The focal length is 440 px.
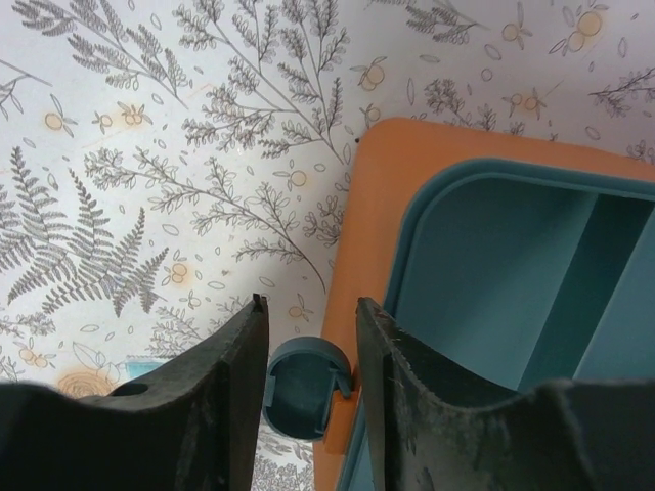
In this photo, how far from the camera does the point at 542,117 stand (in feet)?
0.833

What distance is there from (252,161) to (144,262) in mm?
93

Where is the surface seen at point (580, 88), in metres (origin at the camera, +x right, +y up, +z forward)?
(0.141, 0.087, 0.250)

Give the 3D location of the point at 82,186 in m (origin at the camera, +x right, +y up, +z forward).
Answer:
(-0.139, 0.033, 0.247)

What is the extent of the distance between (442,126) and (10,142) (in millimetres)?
234

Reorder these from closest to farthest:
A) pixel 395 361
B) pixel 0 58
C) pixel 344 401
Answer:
pixel 395 361 → pixel 344 401 → pixel 0 58

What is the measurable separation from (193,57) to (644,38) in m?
0.240

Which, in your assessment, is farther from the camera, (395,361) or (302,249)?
(302,249)

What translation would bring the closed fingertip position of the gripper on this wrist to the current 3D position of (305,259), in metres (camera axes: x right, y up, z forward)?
(-0.009, 0.011, 0.128)

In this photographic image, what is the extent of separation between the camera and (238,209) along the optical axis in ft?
0.853

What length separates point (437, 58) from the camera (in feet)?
0.776

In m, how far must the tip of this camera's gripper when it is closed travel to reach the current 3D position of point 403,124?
0.130

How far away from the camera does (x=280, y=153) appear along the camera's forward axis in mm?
249

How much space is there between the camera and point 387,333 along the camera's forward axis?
0.347ft

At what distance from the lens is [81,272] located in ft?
0.878

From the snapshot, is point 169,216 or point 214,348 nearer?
point 214,348

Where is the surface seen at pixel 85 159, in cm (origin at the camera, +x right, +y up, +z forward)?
(-13.4, 4.8, 24.0)

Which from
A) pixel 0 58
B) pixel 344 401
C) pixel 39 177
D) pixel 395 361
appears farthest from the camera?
pixel 39 177

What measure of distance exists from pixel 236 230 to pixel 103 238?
0.080 m

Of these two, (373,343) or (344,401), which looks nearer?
(373,343)

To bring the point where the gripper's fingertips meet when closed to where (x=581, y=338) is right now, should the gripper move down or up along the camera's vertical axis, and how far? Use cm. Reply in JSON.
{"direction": "down", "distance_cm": 2.7}

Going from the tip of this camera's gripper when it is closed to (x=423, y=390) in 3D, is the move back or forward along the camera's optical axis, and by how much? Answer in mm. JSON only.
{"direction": "back", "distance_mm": 78}

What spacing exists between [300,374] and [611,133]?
0.227 metres

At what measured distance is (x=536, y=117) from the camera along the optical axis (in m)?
0.253

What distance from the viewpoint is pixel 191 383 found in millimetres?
76

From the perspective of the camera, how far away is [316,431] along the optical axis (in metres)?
0.194

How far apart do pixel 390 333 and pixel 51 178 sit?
226mm
